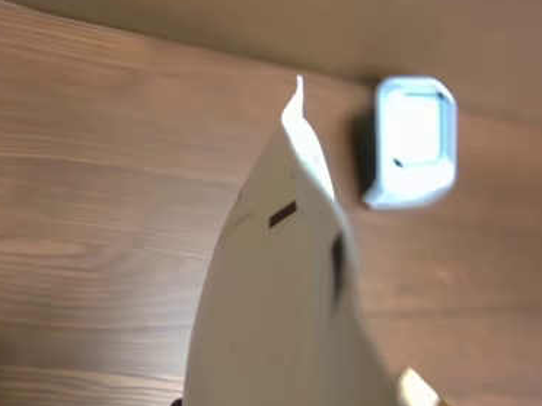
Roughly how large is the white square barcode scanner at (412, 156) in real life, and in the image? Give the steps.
Actual span ≈ 14.7 cm
Opposite edges: (406, 207), (423, 77)
Apparent span = √((423 - 406)² + (207 - 77)²) = 131 px
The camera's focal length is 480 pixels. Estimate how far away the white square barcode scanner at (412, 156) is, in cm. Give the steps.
Distance = focal length · actual span / apparent span = 480 · 14.7 / 131 = 53.9 cm
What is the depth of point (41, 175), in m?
0.48
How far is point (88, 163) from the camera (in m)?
0.50
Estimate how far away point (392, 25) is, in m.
0.50
